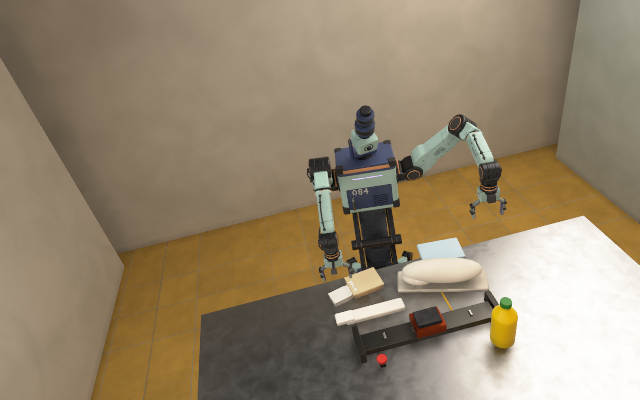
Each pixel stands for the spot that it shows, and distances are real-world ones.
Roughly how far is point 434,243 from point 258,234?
2.012 m

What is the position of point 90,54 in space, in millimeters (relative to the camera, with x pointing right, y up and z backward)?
(-1556, 987, -3059)

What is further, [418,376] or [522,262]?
[522,262]

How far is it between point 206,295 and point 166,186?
981 mm

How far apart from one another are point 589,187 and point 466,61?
1423mm

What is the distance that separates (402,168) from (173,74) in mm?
1922

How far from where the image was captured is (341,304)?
6.596 ft

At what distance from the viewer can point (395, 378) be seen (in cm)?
168.3

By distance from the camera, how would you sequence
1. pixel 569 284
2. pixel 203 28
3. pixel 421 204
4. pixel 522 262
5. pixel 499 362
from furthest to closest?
pixel 421 204 → pixel 203 28 → pixel 522 262 → pixel 569 284 → pixel 499 362

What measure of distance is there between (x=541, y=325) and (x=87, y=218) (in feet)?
10.196

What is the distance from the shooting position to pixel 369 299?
200.6 cm

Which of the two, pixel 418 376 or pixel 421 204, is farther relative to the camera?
pixel 421 204

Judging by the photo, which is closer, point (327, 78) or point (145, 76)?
point (145, 76)

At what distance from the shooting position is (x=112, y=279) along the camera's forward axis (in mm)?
3561

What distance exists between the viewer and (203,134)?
352.6cm

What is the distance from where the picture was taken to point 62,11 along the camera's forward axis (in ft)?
9.473

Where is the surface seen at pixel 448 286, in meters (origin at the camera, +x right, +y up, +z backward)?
(0.559, -0.376, -1.960)

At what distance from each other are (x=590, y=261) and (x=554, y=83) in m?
2.406

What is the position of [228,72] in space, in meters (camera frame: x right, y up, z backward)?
(-0.668, 0.931, -3.294)

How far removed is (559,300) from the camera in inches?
72.16

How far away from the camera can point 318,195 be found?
1880 mm

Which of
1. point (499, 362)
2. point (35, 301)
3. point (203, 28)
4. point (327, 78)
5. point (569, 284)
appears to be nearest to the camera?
point (499, 362)

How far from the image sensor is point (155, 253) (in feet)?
12.854
